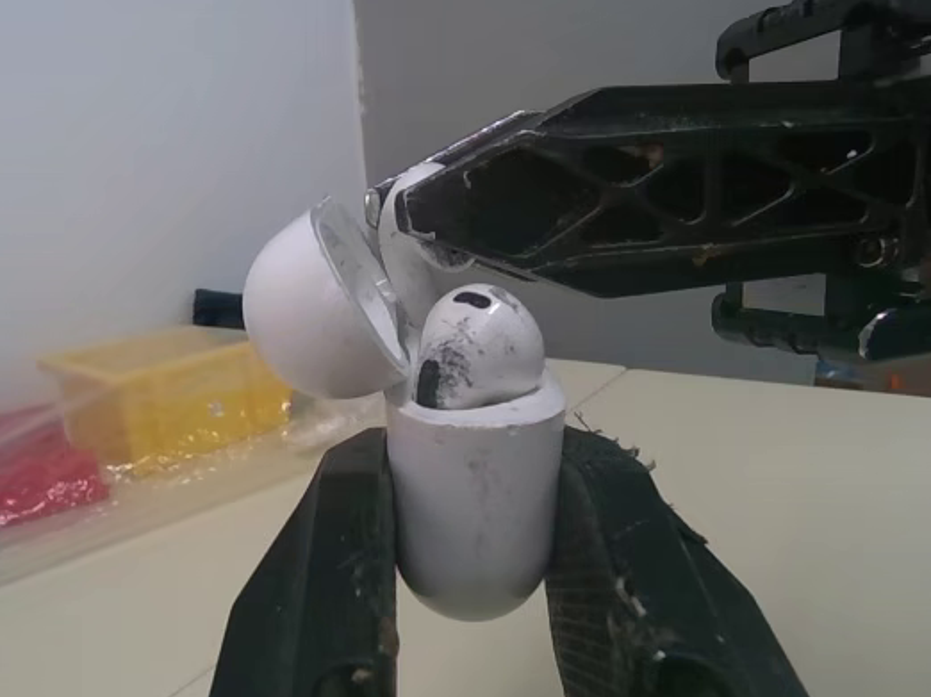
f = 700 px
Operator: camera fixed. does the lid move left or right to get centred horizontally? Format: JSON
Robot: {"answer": "right"}
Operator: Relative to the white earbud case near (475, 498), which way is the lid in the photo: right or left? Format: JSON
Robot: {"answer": "left"}
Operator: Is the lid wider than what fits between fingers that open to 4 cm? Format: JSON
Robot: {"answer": false}
